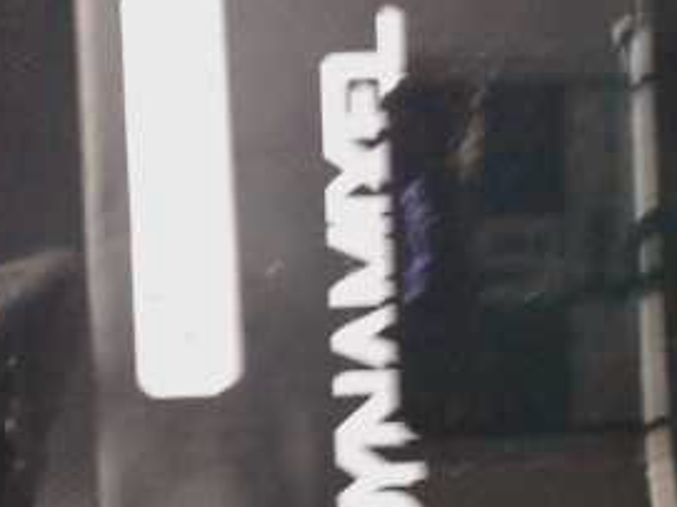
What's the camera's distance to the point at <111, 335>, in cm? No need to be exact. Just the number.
13

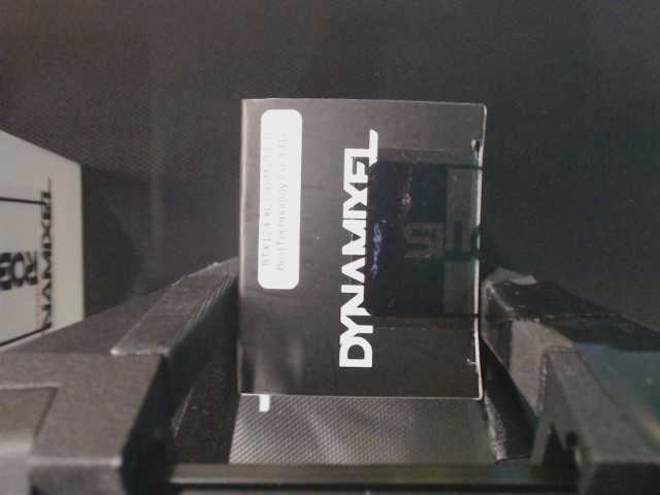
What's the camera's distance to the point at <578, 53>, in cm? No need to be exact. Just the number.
18

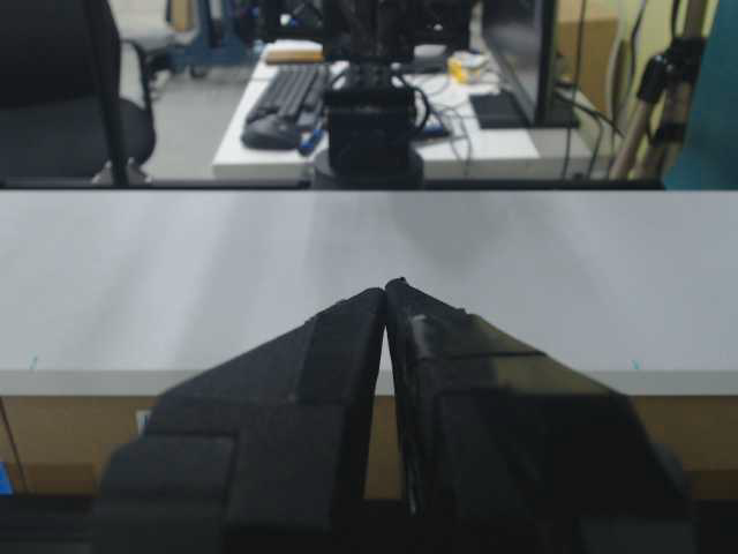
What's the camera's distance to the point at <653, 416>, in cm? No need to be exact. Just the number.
39

